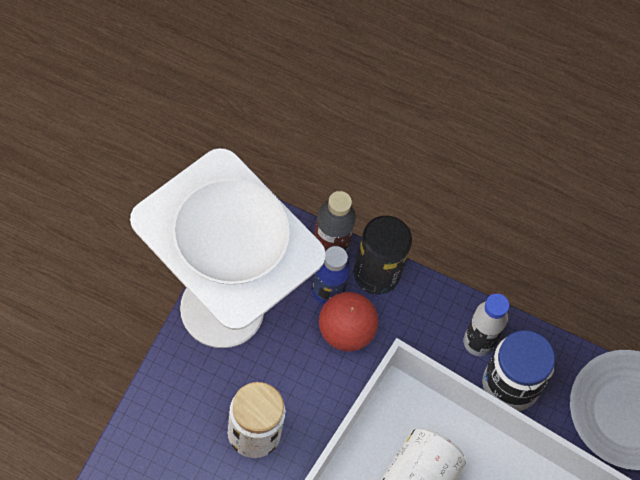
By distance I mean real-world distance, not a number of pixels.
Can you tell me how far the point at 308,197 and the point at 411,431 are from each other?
1.09m

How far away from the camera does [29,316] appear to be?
9.431 ft

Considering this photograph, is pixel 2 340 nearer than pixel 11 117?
Yes

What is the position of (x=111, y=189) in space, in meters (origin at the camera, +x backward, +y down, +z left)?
(-3.001, -0.098, 0.405)

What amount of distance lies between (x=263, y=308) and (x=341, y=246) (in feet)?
0.90

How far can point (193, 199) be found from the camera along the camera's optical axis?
6.174 ft

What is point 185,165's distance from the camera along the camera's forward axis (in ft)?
9.97

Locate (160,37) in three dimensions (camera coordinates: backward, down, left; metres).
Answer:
(-3.158, -0.414, 0.326)

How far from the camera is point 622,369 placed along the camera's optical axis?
83.13 inches

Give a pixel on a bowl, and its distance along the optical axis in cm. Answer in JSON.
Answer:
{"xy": [231, 231], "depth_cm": 189.3}

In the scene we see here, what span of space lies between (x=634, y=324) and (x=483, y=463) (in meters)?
1.02

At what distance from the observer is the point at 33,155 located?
118.81 inches

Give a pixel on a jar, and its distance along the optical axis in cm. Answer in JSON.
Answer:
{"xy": [520, 369], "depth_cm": 198.9}

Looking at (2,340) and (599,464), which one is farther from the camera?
(2,340)

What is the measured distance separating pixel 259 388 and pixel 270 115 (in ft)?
4.05

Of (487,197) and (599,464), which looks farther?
(487,197)

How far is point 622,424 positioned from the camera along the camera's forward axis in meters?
2.08

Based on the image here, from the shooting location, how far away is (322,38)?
3.19 metres

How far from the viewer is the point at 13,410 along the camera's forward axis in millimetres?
2795
